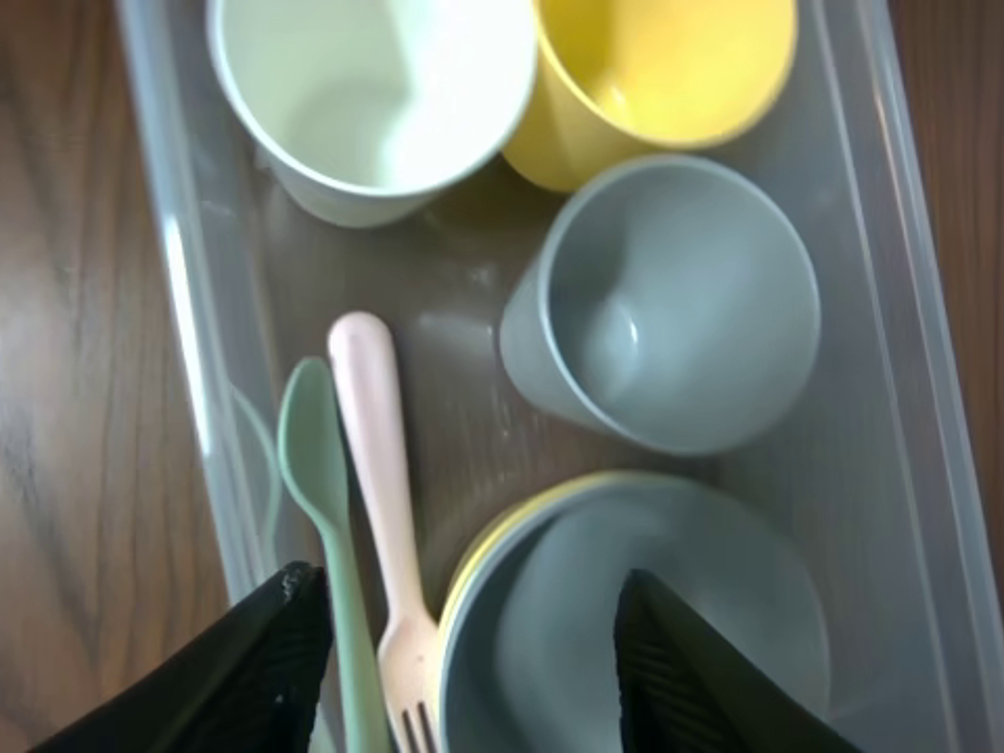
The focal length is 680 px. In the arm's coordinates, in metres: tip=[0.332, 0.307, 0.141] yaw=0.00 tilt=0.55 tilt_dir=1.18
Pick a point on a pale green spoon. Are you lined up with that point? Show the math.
Pale green spoon: pixel (310, 446)
Spot straight below the gripper: (369, 507)
Offset right in the picture ≈ -0.020 m
Offset up in the picture ≈ 0.021 m
Picture right, in the arm's axes = (cos(yaw), sin(yaw)) = (cos(0.00), sin(0.00)) = (1.000, 0.000)
Picture up, in the arm's axes = (-sin(yaw), cos(yaw)) = (0.000, 1.000)
Move = offset right × picture right + offset up × picture up = -0.020 × (1.000, 0.000) + 0.021 × (0.000, 1.000) = (-0.020, 0.021) m
Target = tip + move = (0.332, 0.307) + (-0.020, 0.021) = (0.312, 0.328) m
Distance to move = √((-0.020)² + 0.021²) = 0.029 m
Lined up (within 0.02 m)? 0.029 ≥ 0.02, so no
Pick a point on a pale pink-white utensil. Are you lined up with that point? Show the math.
Pale pink-white utensil: pixel (360, 348)
Spot straight below the gripper: (369, 507)
Offset right in the picture ≈ -0.004 m
Offset up in the picture ≈ 0.054 m
Picture right, in the arm's axes = (cos(yaw), sin(yaw)) = (cos(0.00), sin(0.00)) = (1.000, 0.000)
Picture up, in the arm's axes = (-sin(yaw), cos(yaw)) = (0.000, 1.000)
Move = offset right × picture right + offset up × picture up = -0.004 × (1.000, 0.000) + 0.054 × (0.000, 1.000) = (-0.004, 0.054) m
Target = tip + move = (0.332, 0.307) + (-0.004, 0.054) = (0.328, 0.361) m
Distance to move = √((-0.004)² + 0.054²) = 0.054 m
Lined up (within 0.02 m)? 0.054 ≥ 0.02, so no
